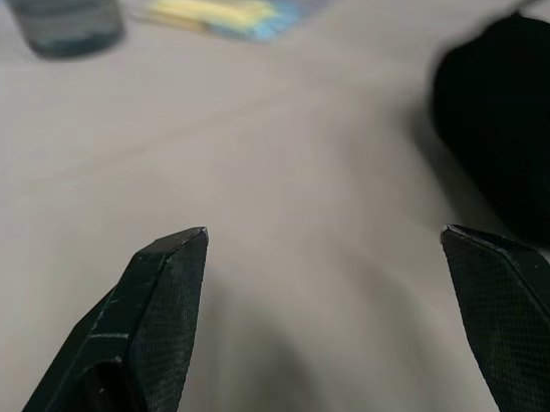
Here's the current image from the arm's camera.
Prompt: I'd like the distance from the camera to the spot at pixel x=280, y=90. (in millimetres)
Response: 231 mm.

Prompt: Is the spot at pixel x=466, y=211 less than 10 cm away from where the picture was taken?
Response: No.

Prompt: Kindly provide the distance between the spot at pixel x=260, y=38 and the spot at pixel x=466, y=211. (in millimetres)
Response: 206 mm.

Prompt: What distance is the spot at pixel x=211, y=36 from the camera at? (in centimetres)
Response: 29.8 cm.

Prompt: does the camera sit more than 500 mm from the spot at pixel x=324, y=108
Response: No.

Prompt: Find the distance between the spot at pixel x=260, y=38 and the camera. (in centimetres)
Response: 29.3 cm.

